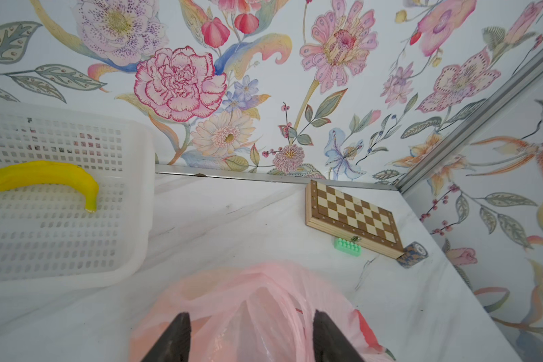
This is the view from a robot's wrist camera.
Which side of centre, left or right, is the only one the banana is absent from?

right

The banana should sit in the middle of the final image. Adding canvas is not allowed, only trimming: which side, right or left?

right

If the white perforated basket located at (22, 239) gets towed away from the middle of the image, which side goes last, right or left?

right

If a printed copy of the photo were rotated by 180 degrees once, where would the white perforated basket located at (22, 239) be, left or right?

right

